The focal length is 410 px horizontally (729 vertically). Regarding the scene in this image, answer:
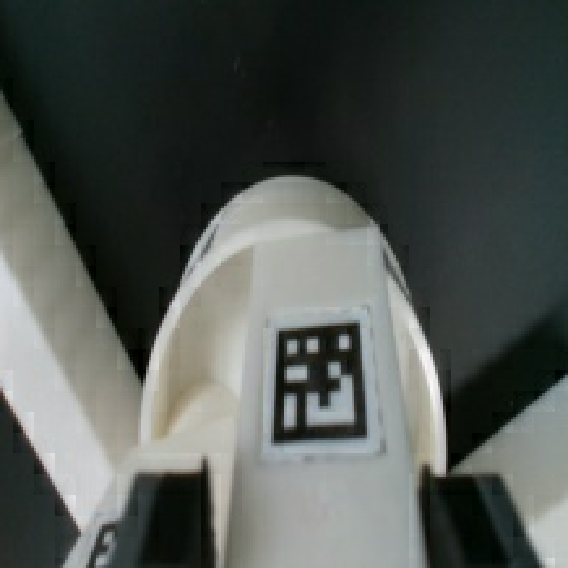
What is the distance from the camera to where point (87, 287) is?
157 mm

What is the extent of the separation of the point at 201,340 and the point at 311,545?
0.09 m

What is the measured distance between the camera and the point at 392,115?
0.14m

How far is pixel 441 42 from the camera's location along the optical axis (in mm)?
135

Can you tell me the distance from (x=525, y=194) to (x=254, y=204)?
9.5cm

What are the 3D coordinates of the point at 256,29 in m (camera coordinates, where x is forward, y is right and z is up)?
(0.137, -0.009, 0.048)

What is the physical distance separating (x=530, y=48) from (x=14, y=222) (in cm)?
17.2

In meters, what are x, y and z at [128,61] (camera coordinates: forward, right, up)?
(0.141, -0.053, 0.043)

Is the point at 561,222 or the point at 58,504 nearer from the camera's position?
the point at 561,222

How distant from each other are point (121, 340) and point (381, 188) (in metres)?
0.11

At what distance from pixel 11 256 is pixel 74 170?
2.9cm

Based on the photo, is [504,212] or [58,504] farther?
[58,504]

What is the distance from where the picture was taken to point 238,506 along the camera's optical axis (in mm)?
78

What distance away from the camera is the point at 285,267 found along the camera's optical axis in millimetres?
111

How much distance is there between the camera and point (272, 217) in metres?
0.12

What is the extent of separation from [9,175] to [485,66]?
16.0 centimetres

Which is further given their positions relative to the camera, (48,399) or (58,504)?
(58,504)

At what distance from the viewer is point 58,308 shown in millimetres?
142

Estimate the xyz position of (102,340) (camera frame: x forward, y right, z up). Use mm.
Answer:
(157, -69, -12)

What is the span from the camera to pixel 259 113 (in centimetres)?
14.3

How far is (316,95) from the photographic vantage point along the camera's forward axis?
0.461 ft
